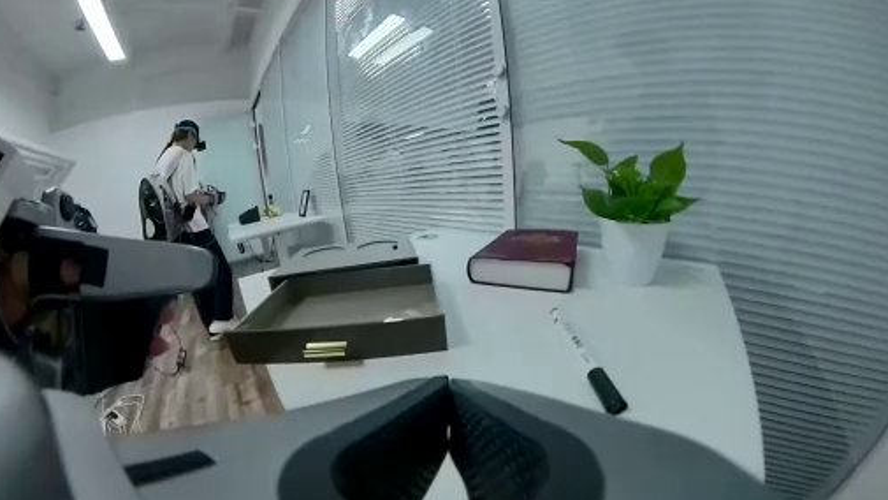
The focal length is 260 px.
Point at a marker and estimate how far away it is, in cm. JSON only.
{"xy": [586, 360], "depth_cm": 20.8}
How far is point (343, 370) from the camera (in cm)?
23.0
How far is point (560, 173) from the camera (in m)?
0.582
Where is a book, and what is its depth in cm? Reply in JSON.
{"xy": [524, 257], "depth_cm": 38.8}
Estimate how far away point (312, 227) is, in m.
1.896
